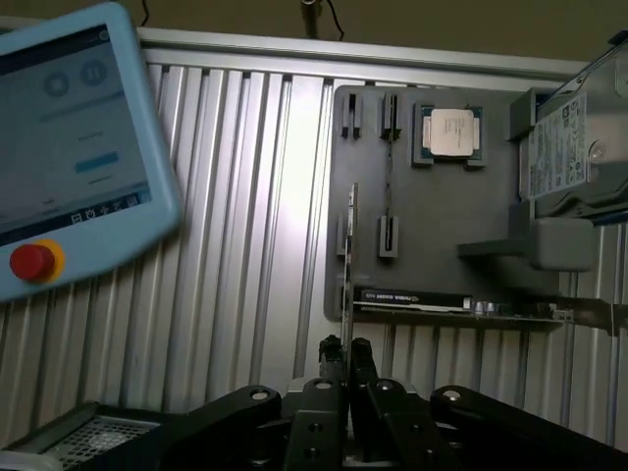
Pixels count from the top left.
[request] Guess how far point x=392, y=350 is from the lens. (in millimetres)
[reply] 345mm
[request] Camera distance of point x=438, y=135? (in millimetres)
[reply] 337mm
[request] Quick one: depth of point x=542, y=396? (in millimetres)
[reply] 336mm
[request] what is distance of point x=444, y=145 to the camera
(in millimetres)
[reply] 336mm
[request] What's the straight distance from point x=438, y=135 over to point x=392, y=350? (in millimetres)
[reply] 194mm
[request] I need to know: is point x=218, y=263 over 160mm from the camera? (Y/N)
[reply] Y
[request] Point x=54, y=320 is less than 840mm from camera, true? (Y/N)
[reply] Y
[request] If I'm looking through this camera, how far away is point x=268, y=92? (in millimetres)
[reply] 365mm
